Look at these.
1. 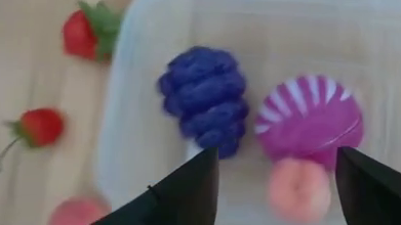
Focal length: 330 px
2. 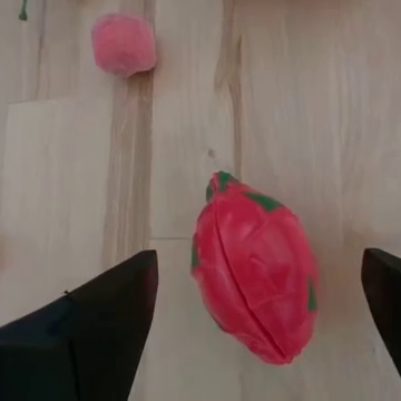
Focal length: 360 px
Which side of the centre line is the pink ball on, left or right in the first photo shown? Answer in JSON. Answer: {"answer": "right"}
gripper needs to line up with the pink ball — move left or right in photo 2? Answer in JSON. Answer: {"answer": "left"}
